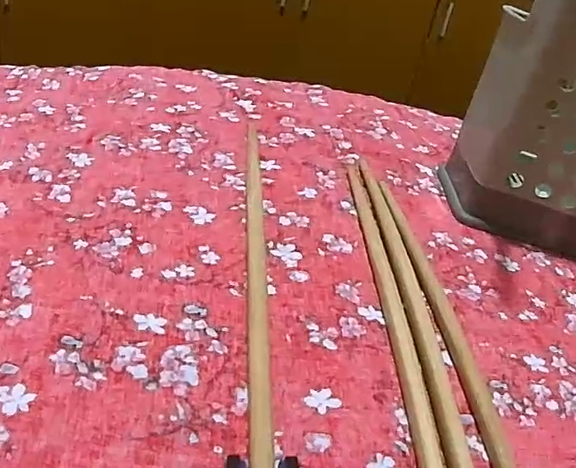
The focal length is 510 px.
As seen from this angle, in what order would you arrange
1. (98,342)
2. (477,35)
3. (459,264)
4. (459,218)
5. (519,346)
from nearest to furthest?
1. (98,342)
2. (519,346)
3. (459,264)
4. (459,218)
5. (477,35)

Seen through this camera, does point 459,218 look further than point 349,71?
No

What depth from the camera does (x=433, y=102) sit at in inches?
56.27

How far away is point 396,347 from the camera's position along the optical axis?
16.4cm

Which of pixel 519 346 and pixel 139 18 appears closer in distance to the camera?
pixel 519 346

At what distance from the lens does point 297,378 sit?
5.84 inches

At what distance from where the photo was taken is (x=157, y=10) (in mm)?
1167

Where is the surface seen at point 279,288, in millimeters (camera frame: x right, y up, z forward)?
(-3, -19, 178)

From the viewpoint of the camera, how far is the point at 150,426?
0.125 meters

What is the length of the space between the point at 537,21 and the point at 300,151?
13.5cm

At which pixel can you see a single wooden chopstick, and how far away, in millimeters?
(260, 341), 151 millimeters

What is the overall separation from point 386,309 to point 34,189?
0.153 meters

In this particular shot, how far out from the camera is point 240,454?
124 millimetres

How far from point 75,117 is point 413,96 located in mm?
1295

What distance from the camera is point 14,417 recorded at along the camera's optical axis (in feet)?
0.384

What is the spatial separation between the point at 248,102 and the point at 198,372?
7.70 inches

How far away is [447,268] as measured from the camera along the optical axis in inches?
8.26

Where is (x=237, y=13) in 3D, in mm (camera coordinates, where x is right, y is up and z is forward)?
(-118, 573, 1206)
